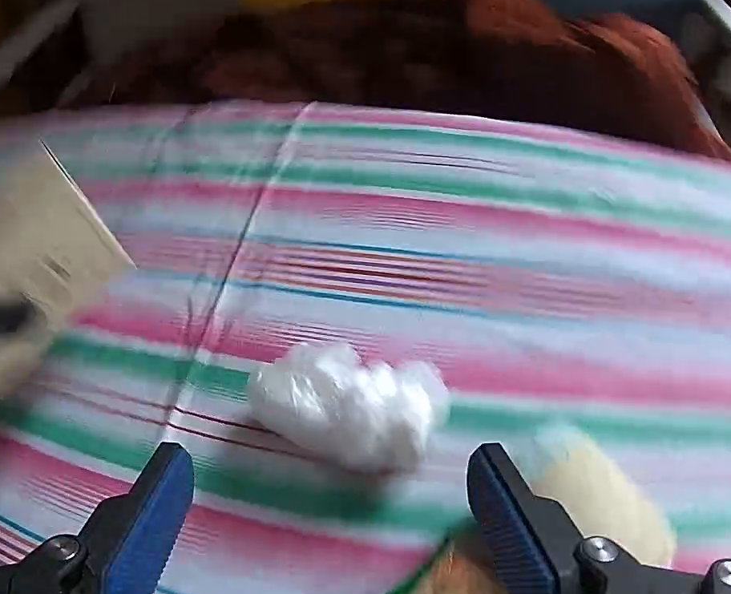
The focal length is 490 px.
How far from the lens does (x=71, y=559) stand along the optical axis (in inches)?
2.54

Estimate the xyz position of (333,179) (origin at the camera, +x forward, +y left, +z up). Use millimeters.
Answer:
(287, 19, 69)

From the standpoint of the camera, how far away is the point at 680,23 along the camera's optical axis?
0.595m

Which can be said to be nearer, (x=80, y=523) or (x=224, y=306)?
(x=80, y=523)

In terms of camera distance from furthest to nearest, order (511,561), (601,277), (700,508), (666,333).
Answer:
(601,277) → (666,333) → (700,508) → (511,561)

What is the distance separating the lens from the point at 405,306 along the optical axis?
0.771 feet

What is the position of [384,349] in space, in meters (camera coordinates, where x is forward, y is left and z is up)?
(0.223, -0.009, -0.024)

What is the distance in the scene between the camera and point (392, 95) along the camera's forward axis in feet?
1.740

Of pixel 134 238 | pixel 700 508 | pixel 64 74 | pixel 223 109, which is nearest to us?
pixel 700 508

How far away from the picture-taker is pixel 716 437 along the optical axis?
186 mm

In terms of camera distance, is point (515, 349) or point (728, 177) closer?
point (515, 349)

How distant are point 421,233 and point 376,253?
0.028 metres

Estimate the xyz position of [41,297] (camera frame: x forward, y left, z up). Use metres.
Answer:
(0.162, 0.126, 0.001)

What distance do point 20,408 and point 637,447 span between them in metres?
0.304

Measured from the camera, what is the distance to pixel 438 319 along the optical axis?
23.0 centimetres

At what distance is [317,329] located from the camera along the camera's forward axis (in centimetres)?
22.9

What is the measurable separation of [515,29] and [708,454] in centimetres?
42.1

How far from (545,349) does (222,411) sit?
150mm

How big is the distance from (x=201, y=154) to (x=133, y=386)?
17.0 centimetres

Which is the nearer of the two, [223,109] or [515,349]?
[515,349]

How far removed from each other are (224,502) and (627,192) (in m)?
0.282

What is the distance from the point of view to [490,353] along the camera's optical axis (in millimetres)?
219

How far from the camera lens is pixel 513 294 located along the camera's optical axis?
0.236 m
